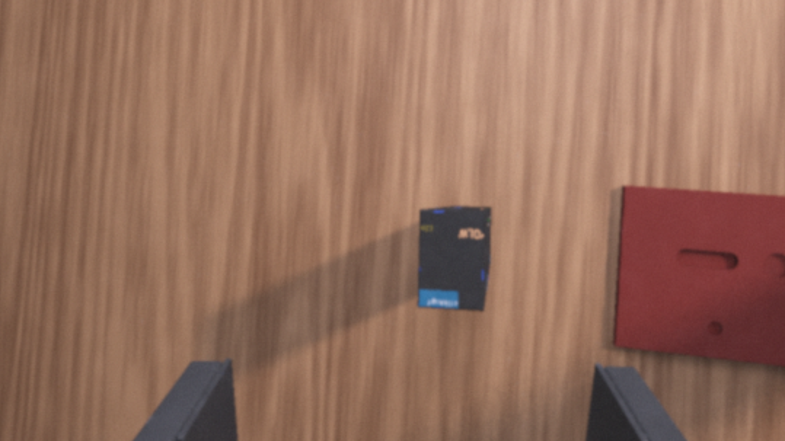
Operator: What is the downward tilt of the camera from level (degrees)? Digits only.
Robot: 77
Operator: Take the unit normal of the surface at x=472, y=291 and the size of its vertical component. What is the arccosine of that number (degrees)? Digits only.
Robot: 0
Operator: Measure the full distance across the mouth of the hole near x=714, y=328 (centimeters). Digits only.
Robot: 1
